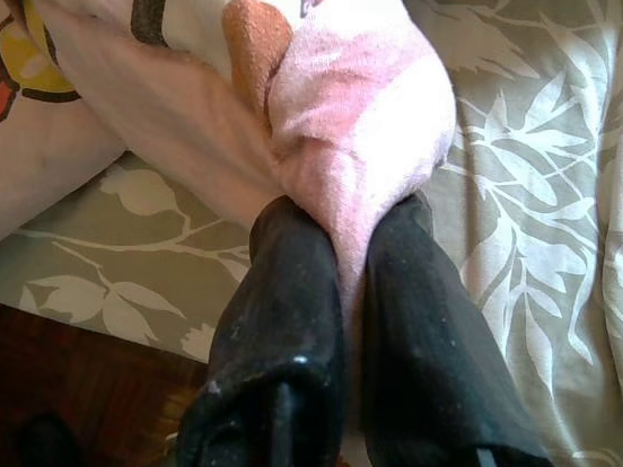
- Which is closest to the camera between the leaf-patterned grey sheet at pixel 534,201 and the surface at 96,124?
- The surface at 96,124.
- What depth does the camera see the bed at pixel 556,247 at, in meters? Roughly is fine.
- 0.26 m.
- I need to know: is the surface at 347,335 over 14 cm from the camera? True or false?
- False.
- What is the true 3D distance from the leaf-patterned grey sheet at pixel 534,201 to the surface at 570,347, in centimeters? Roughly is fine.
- 9 cm.
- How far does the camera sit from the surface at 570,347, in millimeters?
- 260 mm.
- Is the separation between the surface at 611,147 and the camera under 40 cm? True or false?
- True.
